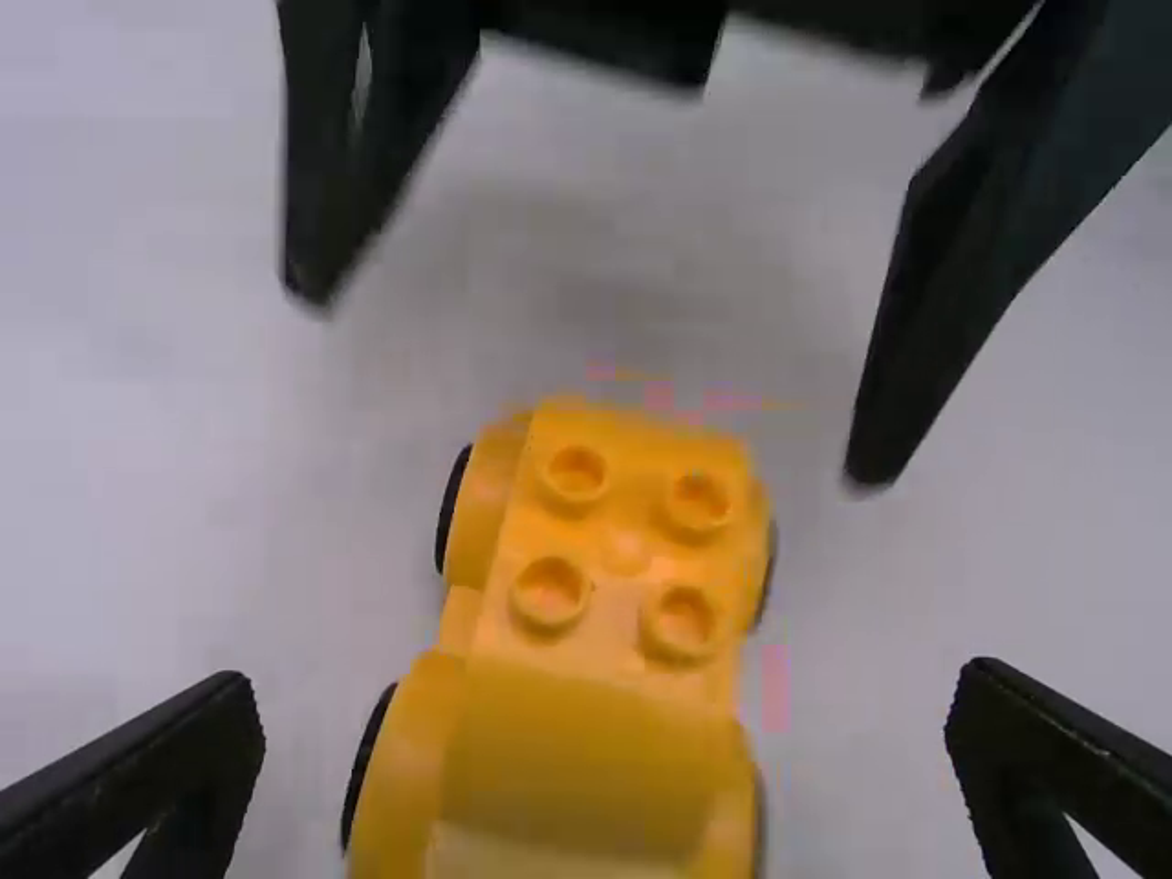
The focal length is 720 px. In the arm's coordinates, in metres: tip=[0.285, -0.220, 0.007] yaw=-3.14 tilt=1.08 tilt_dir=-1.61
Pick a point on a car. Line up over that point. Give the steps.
Car: pixel (588, 696)
Going straight down, the gripper lands at: (605, 705)
Error right in the image: about -0.003 m
Error up in the image: about -0.001 m
Image right, in the arm's axes = (cos(yaw), sin(yaw)) = (cos(-3.14), sin(-3.14)) = (-1.000, -0.002)
Image up, in the arm's axes = (-sin(yaw), cos(yaw)) = (0.002, -1.000)
Move = error right * image right + error up * image up = -0.003 * (-1.000, -0.002) + (-0.001) * (0.002, -1.000) = (0.003, 0.001) m
New position = tip + move = (0.285, -0.220) + (0.003, 0.001) = (0.288, -0.219) m
Distance to move = sqrt(0.003^2 + 0.001^2) = 0.003 m
Already lined up (within 0.02 m)? 0.003 < 0.02, so yes
